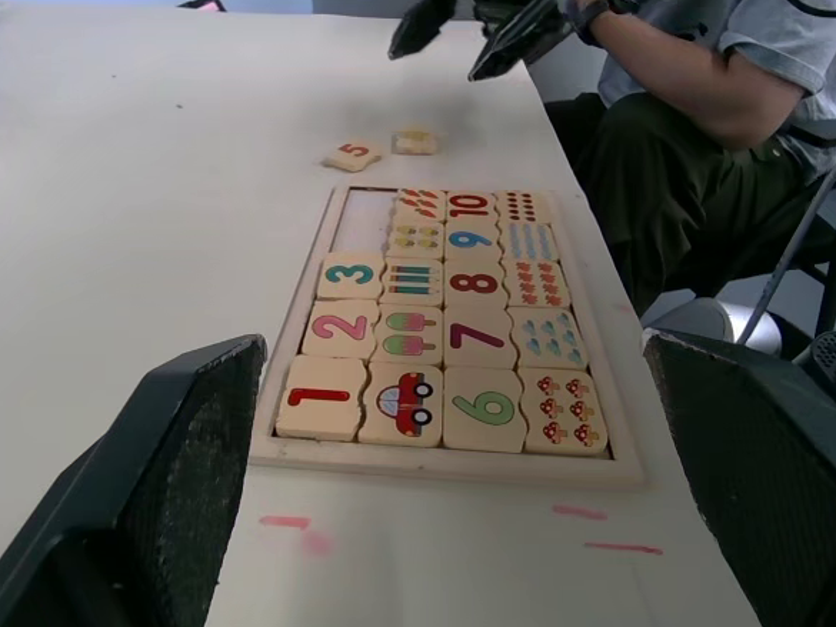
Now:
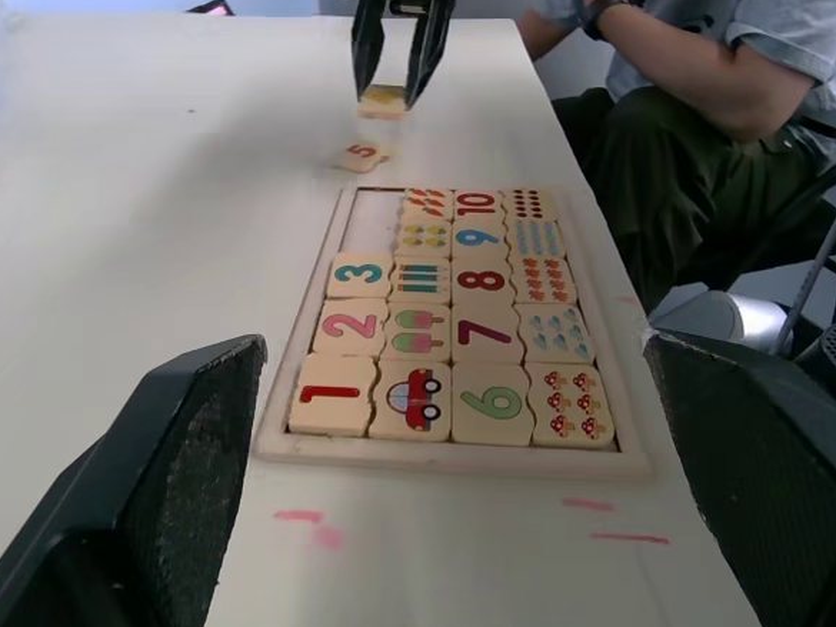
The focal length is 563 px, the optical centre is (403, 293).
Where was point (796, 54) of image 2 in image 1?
[788, 65]
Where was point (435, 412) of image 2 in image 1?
[426, 416]
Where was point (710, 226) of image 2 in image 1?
[700, 233]
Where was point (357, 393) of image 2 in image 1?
[347, 396]
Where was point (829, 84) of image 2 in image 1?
[818, 95]
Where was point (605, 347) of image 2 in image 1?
[598, 353]
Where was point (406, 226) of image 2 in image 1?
[398, 227]
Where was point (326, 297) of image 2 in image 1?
[316, 298]
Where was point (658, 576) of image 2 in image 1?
[650, 587]
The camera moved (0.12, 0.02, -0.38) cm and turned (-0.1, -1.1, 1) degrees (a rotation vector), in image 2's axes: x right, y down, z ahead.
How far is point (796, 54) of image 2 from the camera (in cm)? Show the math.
Same point in image 1: (788, 65)
Lens distortion: small
With the camera's turn undone = (788, 65) rotated by (0.1, 1.1, -1) degrees = (800, 54)
Parallax in x = 800 − 796 = 4 px, too small to triangulate
Estimated depth ≈ 68.3 cm
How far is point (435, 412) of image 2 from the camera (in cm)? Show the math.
Same point in image 1: (426, 416)
Lens distortion: small
With the camera's turn undone = (426, 416) rotated by (0.1, 1.1, -1) degrees = (439, 415)
Parallax in x = 439 − 435 = 4 px, too small to triangulate
Estimated depth ≈ 19.8 cm
